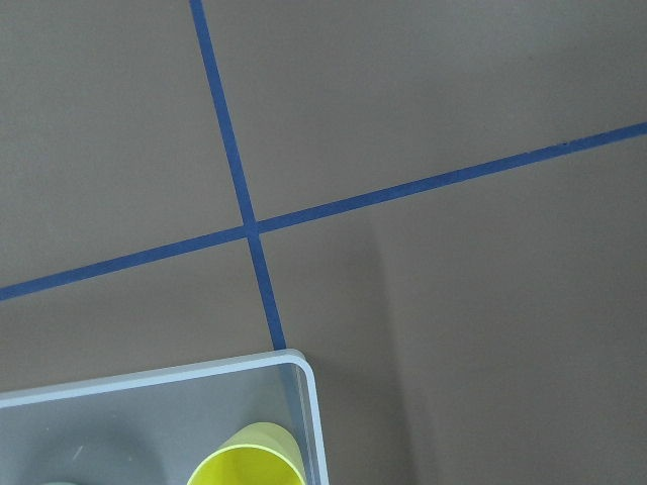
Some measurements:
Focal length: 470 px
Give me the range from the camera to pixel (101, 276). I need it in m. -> About 0.374 m
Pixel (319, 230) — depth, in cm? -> About 37.8 cm
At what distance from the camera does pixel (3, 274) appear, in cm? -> About 37.4 cm
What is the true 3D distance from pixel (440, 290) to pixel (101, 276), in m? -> About 0.270 m
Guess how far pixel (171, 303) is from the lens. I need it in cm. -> About 37.3 cm
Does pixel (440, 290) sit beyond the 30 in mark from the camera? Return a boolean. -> False
